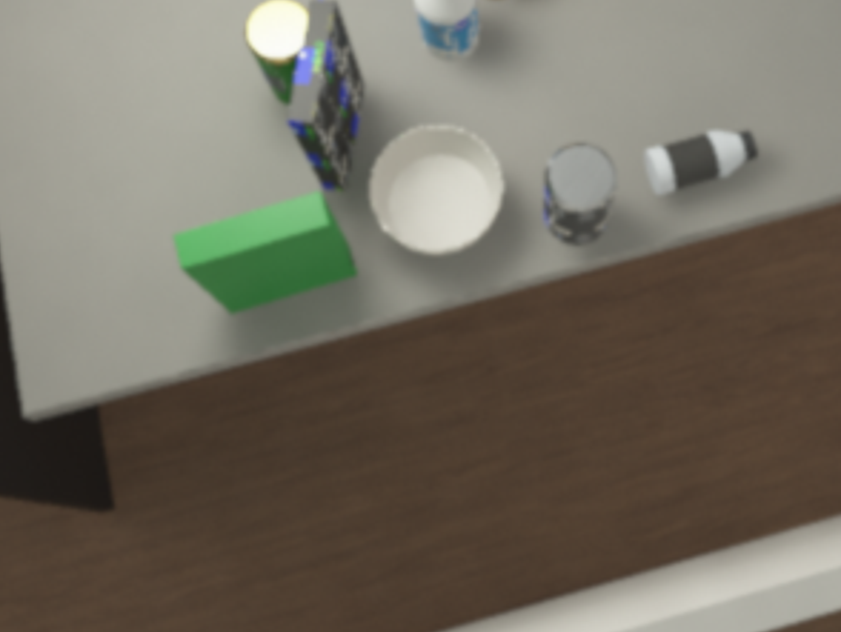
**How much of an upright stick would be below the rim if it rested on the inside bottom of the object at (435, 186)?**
4.9 cm

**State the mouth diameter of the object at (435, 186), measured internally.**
12.6 cm

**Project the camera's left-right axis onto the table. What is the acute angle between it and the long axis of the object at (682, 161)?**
15°

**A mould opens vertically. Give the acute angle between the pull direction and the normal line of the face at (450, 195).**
0°

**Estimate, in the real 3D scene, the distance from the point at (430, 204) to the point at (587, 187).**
19.2 cm

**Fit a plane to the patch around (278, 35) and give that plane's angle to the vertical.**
90°

